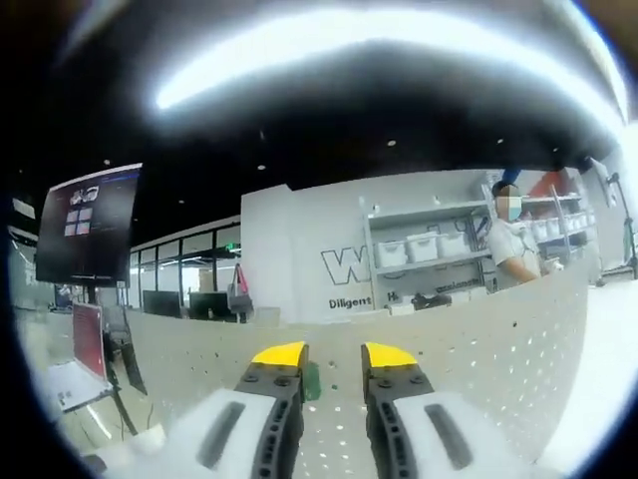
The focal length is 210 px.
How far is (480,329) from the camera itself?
0.145 meters

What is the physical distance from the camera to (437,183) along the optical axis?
105.96 inches

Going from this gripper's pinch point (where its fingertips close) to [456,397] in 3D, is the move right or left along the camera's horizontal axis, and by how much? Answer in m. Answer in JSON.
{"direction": "right", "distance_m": 0.031}

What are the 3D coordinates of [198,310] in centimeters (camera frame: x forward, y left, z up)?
(293.3, 224.1, -110.8)

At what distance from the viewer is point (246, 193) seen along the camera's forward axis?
2991 mm

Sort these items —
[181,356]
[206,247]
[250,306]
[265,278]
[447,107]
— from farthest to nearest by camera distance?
1. [206,247]
2. [265,278]
3. [250,306]
4. [447,107]
5. [181,356]

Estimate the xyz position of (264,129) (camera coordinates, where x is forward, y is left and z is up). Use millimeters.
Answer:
(1874, 693, 1202)

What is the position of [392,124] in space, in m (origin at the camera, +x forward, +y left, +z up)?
(1.940, -0.653, 1.302)

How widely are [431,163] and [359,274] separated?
6.139ft

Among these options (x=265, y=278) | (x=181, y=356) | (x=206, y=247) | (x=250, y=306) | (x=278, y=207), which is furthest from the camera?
(x=206, y=247)

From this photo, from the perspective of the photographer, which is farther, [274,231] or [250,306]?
[274,231]

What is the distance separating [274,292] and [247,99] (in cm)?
226.8

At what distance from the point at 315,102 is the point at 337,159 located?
3.033 ft

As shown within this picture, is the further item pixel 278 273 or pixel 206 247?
pixel 206 247

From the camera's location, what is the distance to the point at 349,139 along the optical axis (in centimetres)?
215.9

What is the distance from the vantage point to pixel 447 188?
2.657 metres

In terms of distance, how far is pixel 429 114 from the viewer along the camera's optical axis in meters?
1.760

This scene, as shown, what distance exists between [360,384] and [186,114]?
7.776 ft

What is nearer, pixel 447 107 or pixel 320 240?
pixel 447 107

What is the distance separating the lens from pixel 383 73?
1314 mm

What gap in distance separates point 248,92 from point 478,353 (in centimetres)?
208.9

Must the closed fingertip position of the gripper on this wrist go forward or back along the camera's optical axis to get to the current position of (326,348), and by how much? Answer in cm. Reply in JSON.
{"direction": "forward", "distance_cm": 4.0}

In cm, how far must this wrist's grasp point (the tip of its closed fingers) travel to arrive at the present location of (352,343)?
4.7

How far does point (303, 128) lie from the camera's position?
76.48 inches

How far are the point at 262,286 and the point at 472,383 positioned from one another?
277.5cm

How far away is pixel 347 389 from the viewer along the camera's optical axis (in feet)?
0.517

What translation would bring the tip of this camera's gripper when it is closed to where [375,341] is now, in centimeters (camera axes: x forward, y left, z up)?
(3.4, -2.5, -2.6)
